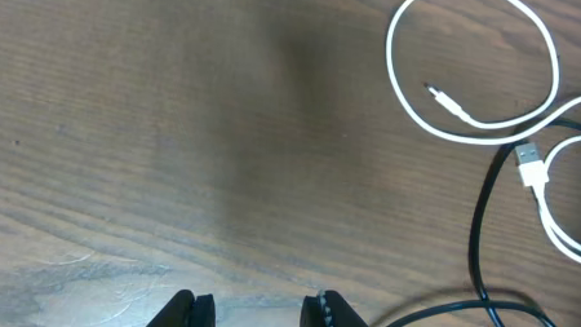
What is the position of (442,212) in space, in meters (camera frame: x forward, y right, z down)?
(0.261, 0.091, 0.030)

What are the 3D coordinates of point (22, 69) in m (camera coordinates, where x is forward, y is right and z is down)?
(0.236, -0.159, -0.056)

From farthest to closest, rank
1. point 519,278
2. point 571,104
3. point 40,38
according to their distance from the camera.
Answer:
point 571,104 > point 519,278 > point 40,38

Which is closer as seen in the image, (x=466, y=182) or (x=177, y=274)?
(x=177, y=274)

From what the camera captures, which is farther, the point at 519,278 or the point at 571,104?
the point at 571,104

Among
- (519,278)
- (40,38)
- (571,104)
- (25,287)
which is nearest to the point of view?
(25,287)

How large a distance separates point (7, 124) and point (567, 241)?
0.34m

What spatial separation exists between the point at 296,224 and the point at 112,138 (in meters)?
0.12

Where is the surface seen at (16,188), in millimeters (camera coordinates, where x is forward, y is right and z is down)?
(224, -155, 14)

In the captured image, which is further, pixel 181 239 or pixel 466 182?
pixel 466 182

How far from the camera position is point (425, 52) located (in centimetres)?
27.9

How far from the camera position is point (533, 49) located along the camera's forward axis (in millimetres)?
291

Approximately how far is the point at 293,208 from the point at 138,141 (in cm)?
9.9

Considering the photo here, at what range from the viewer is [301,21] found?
0.27m

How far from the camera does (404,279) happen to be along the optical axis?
251 mm

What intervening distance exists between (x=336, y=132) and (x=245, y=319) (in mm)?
122

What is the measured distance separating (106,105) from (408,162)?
0.18m

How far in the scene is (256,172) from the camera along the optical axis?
248mm

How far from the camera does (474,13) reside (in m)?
0.29

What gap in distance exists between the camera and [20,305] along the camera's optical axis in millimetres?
215

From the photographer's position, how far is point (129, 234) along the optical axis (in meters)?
0.23

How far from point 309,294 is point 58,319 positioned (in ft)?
0.46

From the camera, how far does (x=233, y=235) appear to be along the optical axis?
0.24 meters
